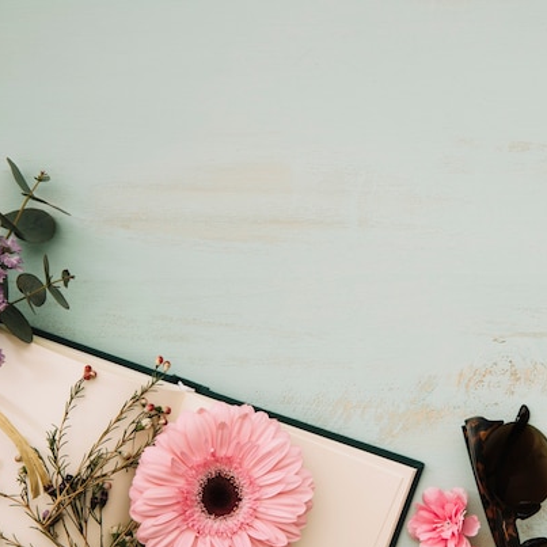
How far away does the pink carnation near (x=444, y=527) sit from the point where this was shot in millimeters? Along the camera's viewing axis, the pink carnation near (x=444, y=527) is 573 millimeters out.
